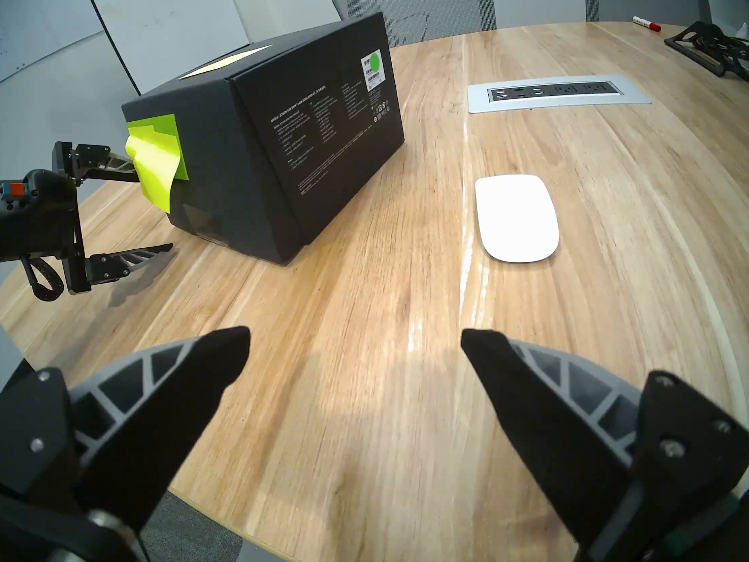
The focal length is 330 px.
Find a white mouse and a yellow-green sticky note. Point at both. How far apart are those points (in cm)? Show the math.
White mouse: at (518, 222), depth ≈ 24.8 cm
Yellow-green sticky note: at (153, 146), depth ≈ 30.8 cm
Gap in the image plane ≈ 33.9 cm
Depth gap = 30.8 - 24.8 = 6.0 cm
Distance = √(gap in the image plane² + depth gap²) = √(33.9² + 6.0²) = 34.4 cm
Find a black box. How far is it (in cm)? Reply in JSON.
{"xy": [284, 130], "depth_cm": 25.6}
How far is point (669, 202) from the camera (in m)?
0.228
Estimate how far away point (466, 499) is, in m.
0.135
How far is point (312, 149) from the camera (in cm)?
28.6
